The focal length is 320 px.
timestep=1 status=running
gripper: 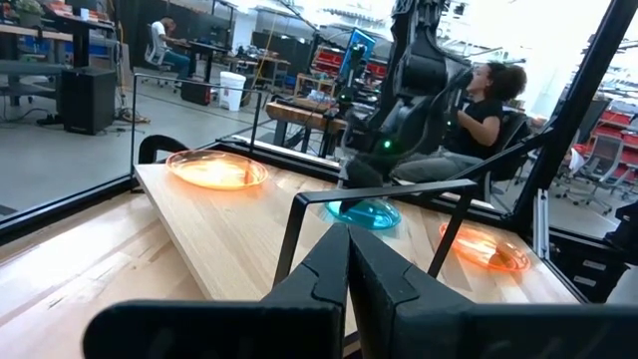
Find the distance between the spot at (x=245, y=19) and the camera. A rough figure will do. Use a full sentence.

In this image, the depth of the spot at (x=245, y=19) is roughly 450 cm.

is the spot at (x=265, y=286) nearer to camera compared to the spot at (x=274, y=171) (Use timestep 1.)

Yes.

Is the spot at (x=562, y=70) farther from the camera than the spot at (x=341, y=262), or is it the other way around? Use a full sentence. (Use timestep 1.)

Of the spot at (x=562, y=70) and the spot at (x=341, y=262), the camera is farther from the spot at (x=562, y=70).

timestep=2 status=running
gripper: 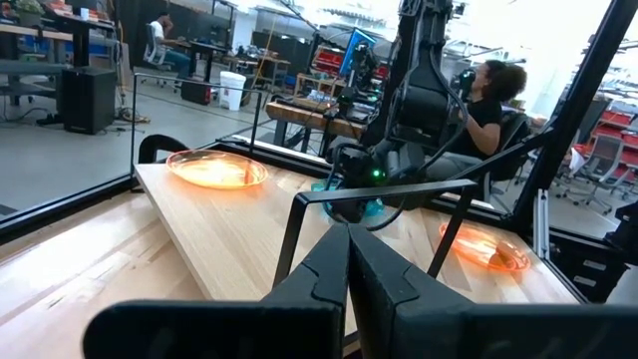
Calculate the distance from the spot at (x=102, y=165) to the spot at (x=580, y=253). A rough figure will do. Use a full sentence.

The spot at (x=102, y=165) and the spot at (x=580, y=253) sit about 297 cm from each other.

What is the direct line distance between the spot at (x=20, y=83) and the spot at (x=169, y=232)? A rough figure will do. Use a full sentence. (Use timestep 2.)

Measured in 3D, the distance from the spot at (x=20, y=83) to the spot at (x=169, y=232) is 400 cm.

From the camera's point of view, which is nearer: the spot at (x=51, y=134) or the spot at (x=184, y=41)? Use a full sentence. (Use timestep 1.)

Depth-wise, of the spot at (x=51, y=134) and the spot at (x=184, y=41), the nearer is the spot at (x=51, y=134).

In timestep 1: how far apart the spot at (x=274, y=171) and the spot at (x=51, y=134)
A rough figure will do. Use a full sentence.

The distance of the spot at (x=274, y=171) from the spot at (x=51, y=134) is about 316 cm.

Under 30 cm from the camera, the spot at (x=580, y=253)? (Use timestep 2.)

No.

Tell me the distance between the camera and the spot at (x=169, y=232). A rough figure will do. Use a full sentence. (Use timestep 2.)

Looking through the camera, the spot at (x=169, y=232) is about 36 cm away.

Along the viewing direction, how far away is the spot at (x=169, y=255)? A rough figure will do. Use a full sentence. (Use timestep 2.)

The distance from the camera to the spot at (x=169, y=255) is 39 cm.

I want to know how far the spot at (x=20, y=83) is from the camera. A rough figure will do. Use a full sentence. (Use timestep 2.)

The z-distance from the camera to the spot at (x=20, y=83) is 309 cm.

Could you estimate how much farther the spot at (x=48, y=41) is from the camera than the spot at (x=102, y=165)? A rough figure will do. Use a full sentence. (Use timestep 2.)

Compared with the spot at (x=102, y=165), the spot at (x=48, y=41) is farther from the lens by 54 cm.

